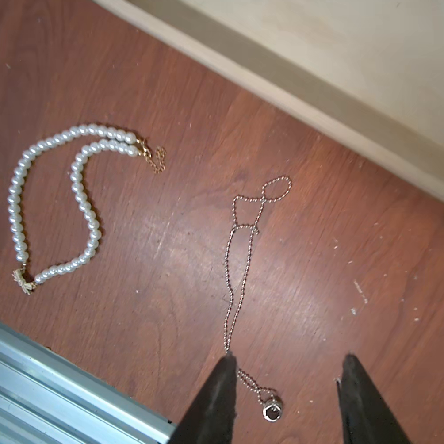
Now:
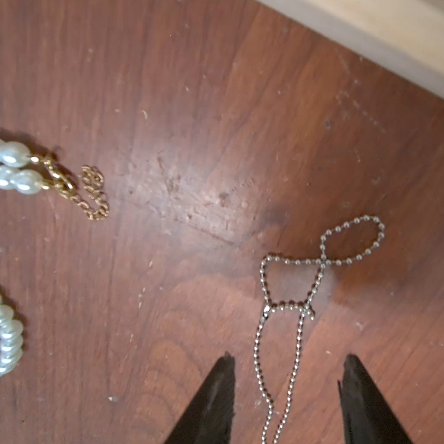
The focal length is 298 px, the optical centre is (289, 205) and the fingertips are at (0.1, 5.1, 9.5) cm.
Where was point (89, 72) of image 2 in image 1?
[170, 108]
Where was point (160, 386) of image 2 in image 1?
[169, 281]
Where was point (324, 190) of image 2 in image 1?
[265, 164]
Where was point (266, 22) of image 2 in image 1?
[243, 94]
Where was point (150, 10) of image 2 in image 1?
[199, 86]
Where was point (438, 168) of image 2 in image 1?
[313, 156]
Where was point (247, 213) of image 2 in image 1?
[229, 174]
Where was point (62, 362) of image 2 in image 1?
[115, 262]
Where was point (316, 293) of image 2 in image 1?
[259, 219]
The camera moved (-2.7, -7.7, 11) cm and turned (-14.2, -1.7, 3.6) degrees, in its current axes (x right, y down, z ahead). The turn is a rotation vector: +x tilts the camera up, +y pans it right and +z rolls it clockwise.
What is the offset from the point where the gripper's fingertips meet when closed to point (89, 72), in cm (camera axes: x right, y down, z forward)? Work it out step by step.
Match in image 1: (170, 108)
Lens distortion: small
With the camera's turn undone = (170, 108) rotated by (14.2, 1.7, -3.6) degrees = (158, 28)
Shift in x = 158 - 89 = 69 px
Pixels from centre = 158 - 289 = -131 px
Depth = (focal length * move right - pixels from centre * move ahead) / shift = (298 * (-2.7) - (-131) * 11) / 69 = (-804.6 - (-1441)) / 69 = 636.4 / 69 = 9.2 cm
Right of the camera: about -6.2 cm
Down from the camera: about -3.8 cm
Offset = (right, down, depth) - fingertips = (-6.2, -3.8, 9.2) - (0.1, 5.1, 9.5) = (-6.3, -8.9, -0.3) cm
Would the fingertips close on that exact spot? no
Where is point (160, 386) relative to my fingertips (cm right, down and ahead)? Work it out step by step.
Match in image 1: (169, 281)
Lens distortion: small
With the camera's turn undone = (169, 281) rotated by (14.2, 1.7, -3.6) degrees = (186, 212)
Shift in y = 212 - 386 = -174 px
Pixels from centre = 212 - 205 = 7 px
Depth = (focal length * move down - pixels from centre * move ahead) / shift = (298 * (-7.7) - 7 * 11) / (-174) = (-2294.6 - 77) / (-174) = -2371.6 / (-174) = 13.6 cm
Right of the camera: about -5.9 cm
Down from the camera: about 7.7 cm
Offset = (right, down, depth) - fingertips = (-5.9, 7.7, 13.6) - (0.1, 5.1, 9.5) = (-6.0, 2.6, 4.1) cm
Would the fingertips close on that exact spot? no
